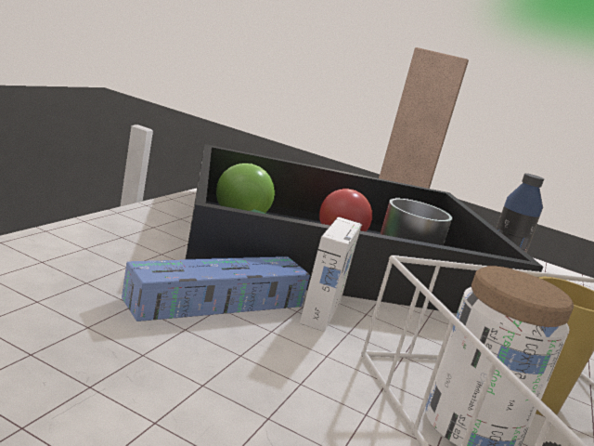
**Question:** Estimate how far from the lens the bottle at <522, 212> is. Use m.
**Answer:** 0.880 meters.

**Question:** Estimate how far from the lens the box at <212, 286> is. Use m.
**Answer:** 0.530 meters.

**Question:** Estimate how far from the lens the jar at <517, 338> is. Use m.
**Answer:** 0.396 meters.

